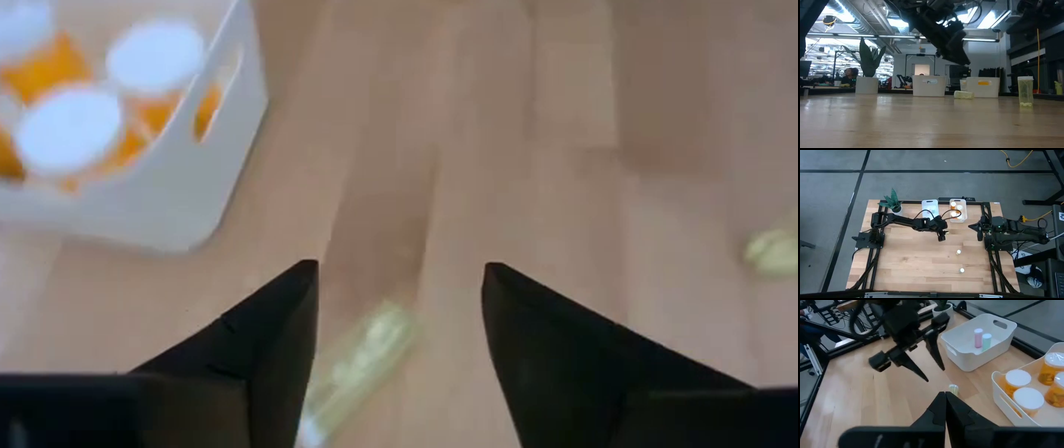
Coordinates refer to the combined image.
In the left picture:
The small pale bottle at column 354, row 355 is located 11.2 centimeters from the end effector's fingertips.
